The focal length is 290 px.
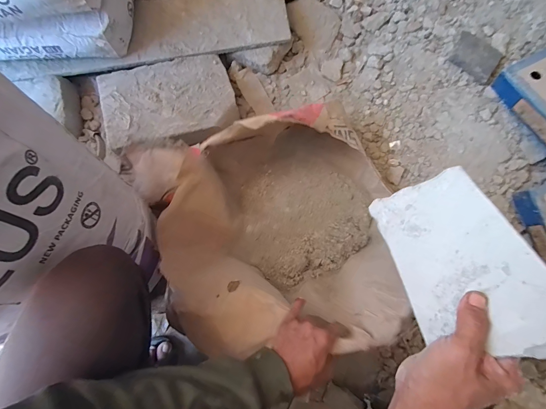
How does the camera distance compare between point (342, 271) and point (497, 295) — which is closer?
point (497, 295)

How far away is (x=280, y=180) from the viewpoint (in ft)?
2.287

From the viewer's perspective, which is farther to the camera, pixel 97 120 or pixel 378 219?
pixel 97 120

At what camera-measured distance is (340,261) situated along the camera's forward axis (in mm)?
619

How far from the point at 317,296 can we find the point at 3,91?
524 millimetres

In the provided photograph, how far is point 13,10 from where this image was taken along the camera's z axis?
526 mm

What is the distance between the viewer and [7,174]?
0.280 m

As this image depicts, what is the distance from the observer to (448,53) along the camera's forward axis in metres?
0.779

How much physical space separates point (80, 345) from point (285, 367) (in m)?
0.228

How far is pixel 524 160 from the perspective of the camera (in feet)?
2.381

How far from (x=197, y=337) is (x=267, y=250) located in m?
0.231

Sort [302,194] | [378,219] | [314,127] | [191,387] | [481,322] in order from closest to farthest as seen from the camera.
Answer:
[481,322], [191,387], [378,219], [314,127], [302,194]

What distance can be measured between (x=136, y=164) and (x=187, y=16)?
398 millimetres

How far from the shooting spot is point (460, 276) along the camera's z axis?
306 mm

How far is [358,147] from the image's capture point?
0.648m

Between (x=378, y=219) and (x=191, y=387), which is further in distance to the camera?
(x=378, y=219)

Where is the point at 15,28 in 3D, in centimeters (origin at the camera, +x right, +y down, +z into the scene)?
(-52.7, -35.8, 57.9)

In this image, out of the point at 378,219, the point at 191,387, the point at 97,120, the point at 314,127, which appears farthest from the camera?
the point at 97,120

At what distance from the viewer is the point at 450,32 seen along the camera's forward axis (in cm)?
78.6

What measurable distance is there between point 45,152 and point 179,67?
1.605 feet

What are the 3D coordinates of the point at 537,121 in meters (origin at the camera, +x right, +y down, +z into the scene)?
(0.588, -0.184, 0.673)

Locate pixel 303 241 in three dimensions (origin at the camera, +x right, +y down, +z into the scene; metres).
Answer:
(0.064, 0.080, 0.613)

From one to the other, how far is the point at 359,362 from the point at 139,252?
528mm
